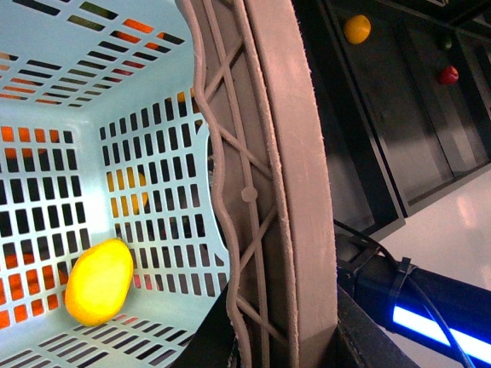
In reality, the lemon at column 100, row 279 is 5.3 cm wide.
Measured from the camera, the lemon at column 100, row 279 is 30.7 cm away.
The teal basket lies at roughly 33.9 cm from the camera.
